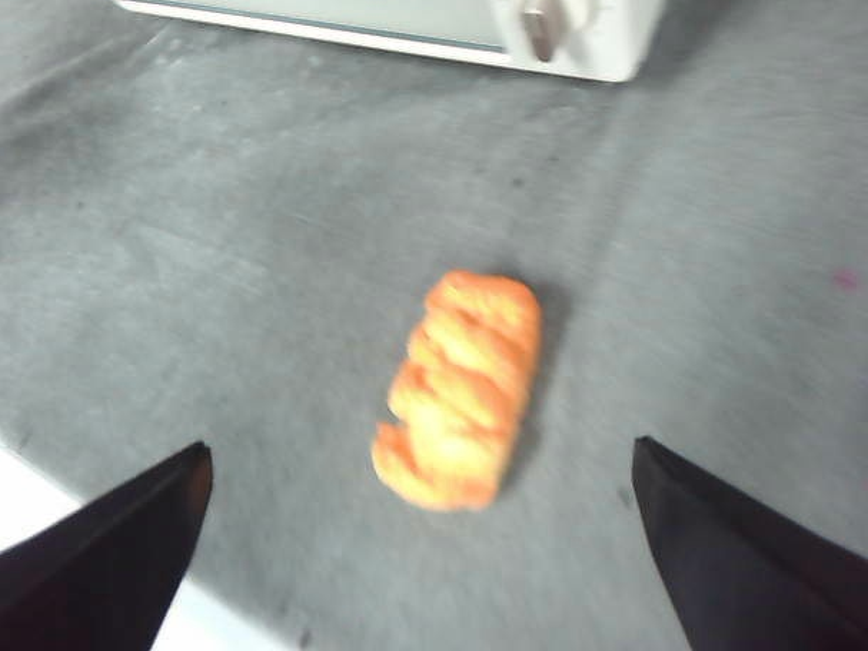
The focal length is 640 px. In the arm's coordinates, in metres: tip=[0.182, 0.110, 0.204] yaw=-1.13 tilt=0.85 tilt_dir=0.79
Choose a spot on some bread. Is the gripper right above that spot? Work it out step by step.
Bread: pixel (456, 388)
Where the gripper would land: (573, 534)
Offset right in the picture ≈ -0.038 m
Offset up in the picture ≈ 0.057 m
Picture right, in the arm's axes = (cos(yaw), sin(yaw)) = (cos(-1.13), sin(-1.13)) = (0.427, -0.904)
Picture up, in the arm's axes = (-sin(yaw), cos(yaw)) = (0.904, 0.427)
Move = offset right × picture right + offset up × picture up = -0.038 × (0.427, -0.904) + 0.057 × (0.904, 0.427) = (0.035, 0.059) m
New position = tip + move = (0.182, 0.110) + (0.035, 0.059) = (0.217, 0.169) m
Distance to move = √(0.035² + 0.059²) = 0.069 m
Lined up (within 0.02 m)? 0.069 ≥ 0.02, so no
